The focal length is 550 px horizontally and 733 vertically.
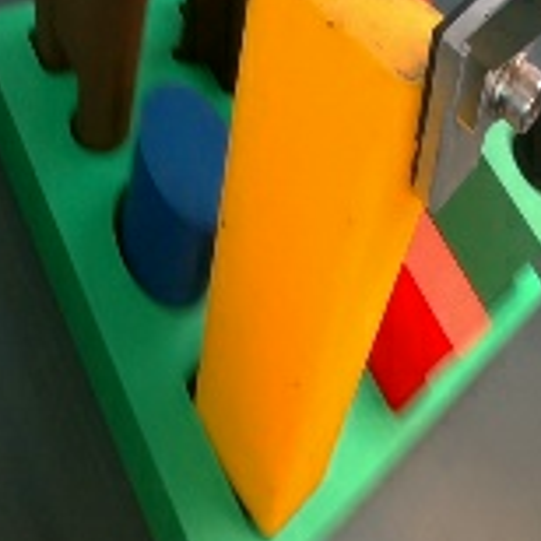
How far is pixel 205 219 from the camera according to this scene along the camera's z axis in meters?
0.21

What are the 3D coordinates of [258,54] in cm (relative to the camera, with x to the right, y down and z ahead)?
(-0.3, -4.1, 13.6)

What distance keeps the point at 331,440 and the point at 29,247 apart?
0.17m

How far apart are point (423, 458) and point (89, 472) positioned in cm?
17.3

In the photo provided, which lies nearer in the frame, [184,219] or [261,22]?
[261,22]

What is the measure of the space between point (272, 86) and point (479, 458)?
251 mm

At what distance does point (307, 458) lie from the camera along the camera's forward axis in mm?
192

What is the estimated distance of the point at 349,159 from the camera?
12.2 cm

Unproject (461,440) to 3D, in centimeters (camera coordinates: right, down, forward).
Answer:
(11.3, 7.5, 32.1)

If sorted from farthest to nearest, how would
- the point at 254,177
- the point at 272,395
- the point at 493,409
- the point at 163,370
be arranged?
the point at 493,409 → the point at 163,370 → the point at 272,395 → the point at 254,177

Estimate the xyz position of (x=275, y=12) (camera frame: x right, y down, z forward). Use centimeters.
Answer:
(0.1, -4.6, 12.7)

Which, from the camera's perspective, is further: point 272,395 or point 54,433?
point 54,433

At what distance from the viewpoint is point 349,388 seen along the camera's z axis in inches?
7.07

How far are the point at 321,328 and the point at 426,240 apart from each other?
0.335ft

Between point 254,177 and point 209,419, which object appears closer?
point 254,177

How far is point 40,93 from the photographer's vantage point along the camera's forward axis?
0.26m

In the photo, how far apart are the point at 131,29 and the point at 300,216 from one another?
11.2 centimetres

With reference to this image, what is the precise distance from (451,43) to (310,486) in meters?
0.15

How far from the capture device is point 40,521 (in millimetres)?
242

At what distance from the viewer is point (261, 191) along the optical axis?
0.494 feet

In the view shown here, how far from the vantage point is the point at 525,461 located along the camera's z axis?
1.078 ft

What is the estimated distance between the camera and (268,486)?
200 mm

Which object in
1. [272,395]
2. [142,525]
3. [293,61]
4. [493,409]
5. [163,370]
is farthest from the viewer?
[493,409]
